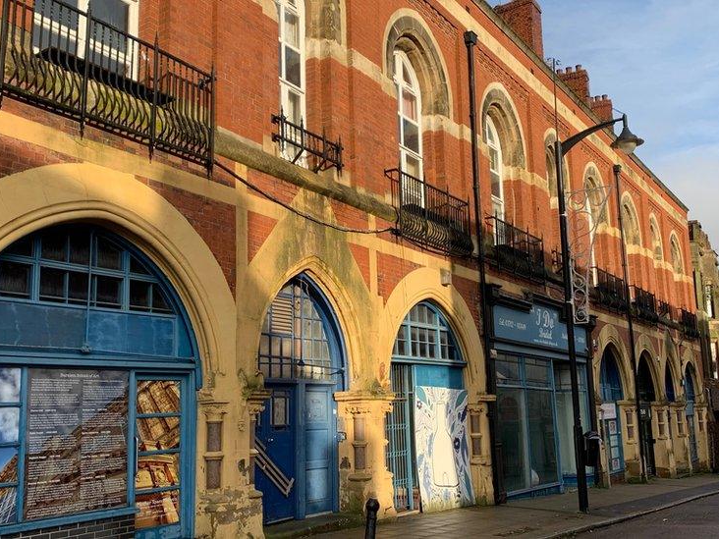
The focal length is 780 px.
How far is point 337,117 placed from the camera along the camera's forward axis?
496 inches

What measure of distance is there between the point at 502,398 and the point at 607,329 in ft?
26.3

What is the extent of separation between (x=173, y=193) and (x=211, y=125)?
3.56 ft

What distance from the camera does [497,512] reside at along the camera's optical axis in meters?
13.9

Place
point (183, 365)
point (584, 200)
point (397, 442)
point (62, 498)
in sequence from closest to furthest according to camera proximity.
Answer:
point (62, 498) < point (183, 365) < point (397, 442) < point (584, 200)

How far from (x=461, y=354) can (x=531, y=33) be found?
11809 mm

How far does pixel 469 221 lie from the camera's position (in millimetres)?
16164

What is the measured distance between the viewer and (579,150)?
23.7 m

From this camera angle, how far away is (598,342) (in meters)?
22.1

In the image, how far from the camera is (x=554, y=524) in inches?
492

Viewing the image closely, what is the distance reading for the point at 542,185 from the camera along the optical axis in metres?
20.3

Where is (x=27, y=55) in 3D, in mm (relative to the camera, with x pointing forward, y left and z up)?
(8101, 3406, 2201)

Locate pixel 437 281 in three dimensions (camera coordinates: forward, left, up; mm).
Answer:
(14661, -1475, -222)

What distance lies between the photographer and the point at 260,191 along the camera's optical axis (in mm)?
10453

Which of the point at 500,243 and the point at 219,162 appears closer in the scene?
the point at 219,162

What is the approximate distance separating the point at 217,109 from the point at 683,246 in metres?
30.1

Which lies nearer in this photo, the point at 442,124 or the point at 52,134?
the point at 52,134

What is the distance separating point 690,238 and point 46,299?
35234 millimetres

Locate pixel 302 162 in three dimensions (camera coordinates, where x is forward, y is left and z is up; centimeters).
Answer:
(1224, 90, 168)

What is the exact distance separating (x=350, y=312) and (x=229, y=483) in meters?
3.58

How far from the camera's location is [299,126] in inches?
466

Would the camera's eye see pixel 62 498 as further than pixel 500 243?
No

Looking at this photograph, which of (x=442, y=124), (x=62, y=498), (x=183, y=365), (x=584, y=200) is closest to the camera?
(x=62, y=498)
